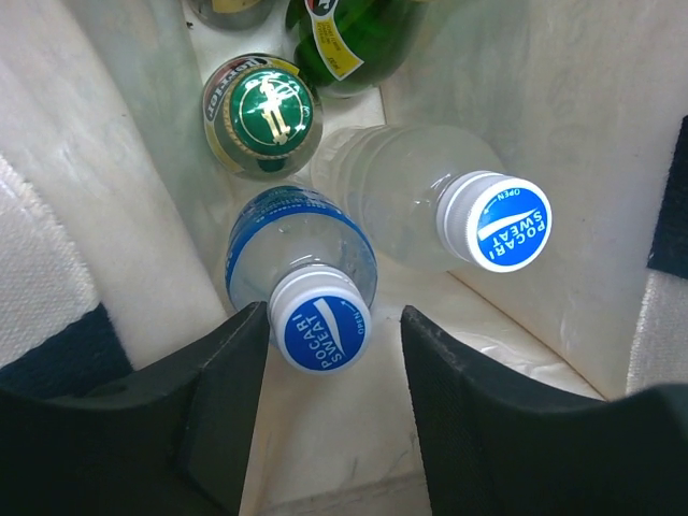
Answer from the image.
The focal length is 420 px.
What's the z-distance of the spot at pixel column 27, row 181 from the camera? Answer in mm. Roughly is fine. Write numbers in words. seventy millimetres
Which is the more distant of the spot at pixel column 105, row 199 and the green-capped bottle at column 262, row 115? the green-capped bottle at column 262, row 115
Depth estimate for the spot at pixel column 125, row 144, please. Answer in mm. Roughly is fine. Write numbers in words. one hundred nine millimetres
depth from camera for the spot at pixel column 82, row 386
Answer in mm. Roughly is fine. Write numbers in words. seventy-four millimetres
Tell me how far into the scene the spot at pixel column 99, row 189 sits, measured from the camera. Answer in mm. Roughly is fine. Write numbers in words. ninety millimetres
